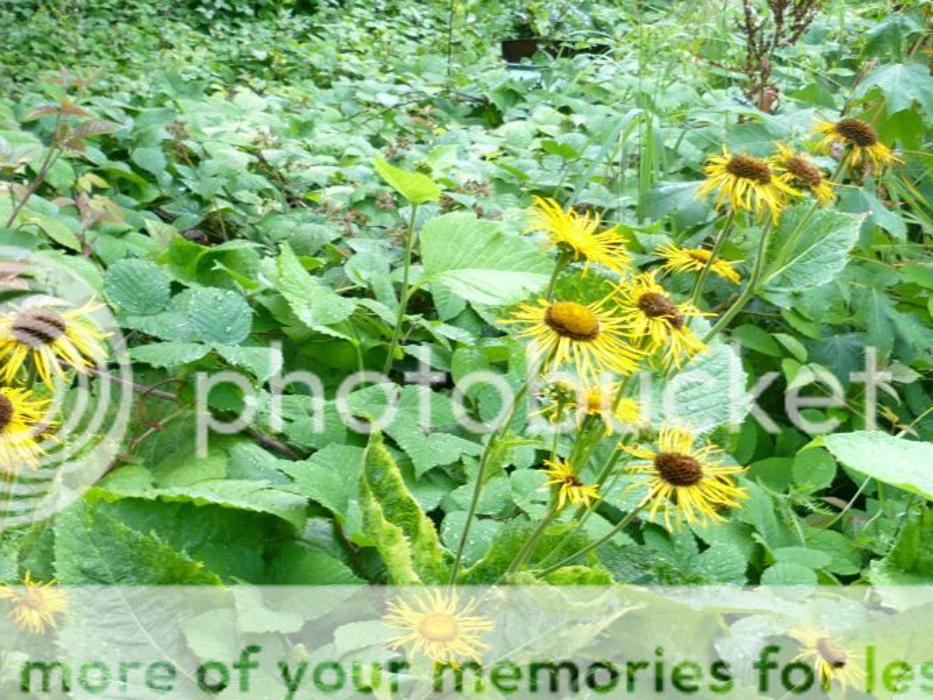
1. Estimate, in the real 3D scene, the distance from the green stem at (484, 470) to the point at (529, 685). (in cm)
16.8 centimetres
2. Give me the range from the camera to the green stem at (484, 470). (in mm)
1054 millimetres
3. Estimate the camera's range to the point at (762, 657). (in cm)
115.9 centimetres
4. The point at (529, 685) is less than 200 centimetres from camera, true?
yes
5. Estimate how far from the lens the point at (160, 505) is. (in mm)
1170 millimetres
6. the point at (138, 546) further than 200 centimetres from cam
no
